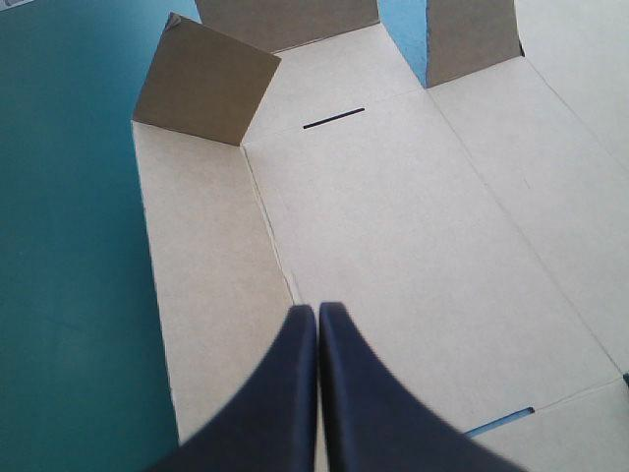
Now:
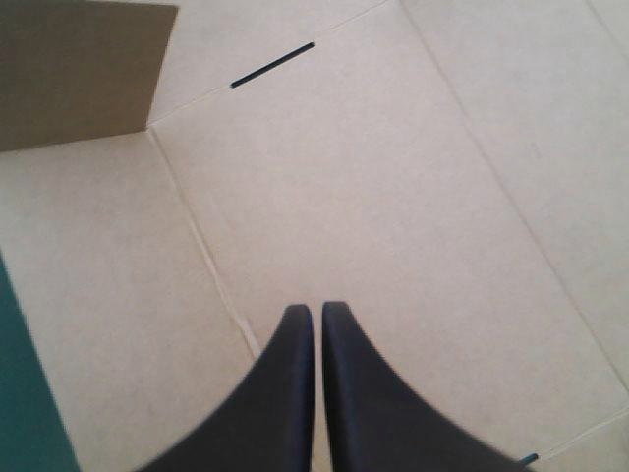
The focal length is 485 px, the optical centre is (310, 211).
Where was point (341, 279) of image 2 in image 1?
[369, 255]
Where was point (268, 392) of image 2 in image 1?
on the gripper
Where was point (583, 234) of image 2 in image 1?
[566, 242]
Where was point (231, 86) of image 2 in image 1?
[303, 127]
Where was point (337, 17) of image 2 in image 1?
[382, 95]
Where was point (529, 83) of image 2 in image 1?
[520, 143]
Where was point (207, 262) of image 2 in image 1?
[266, 233]
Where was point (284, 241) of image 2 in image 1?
[327, 225]
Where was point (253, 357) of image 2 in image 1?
[291, 304]
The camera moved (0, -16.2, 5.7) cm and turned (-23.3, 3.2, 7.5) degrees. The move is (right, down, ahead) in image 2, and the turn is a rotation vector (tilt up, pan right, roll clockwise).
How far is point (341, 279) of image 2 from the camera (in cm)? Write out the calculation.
In image 1: (369, 255)
Lens distortion: small
Without the rotation = (369, 255) rotated by (23.3, -3.2, -7.5) degrees = (336, 46)
Parallax in y = 46 − 279 = -233 px
Pixels from centre = 46 − 211 = -165 px
Depth = (focal length × move down − pixels from centre × move ahead) ÷ parallax = (485 × (-16.2) − (-165) × 5.7) ÷ (-233) = (-7857 − (-940.5)) ÷ (-233) = -6916.5 ÷ (-233) = 29.7 cm
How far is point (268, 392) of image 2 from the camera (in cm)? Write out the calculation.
In image 1: it moves with the camera, so can't triangulate
Depth by eye ≈ 7.9 cm
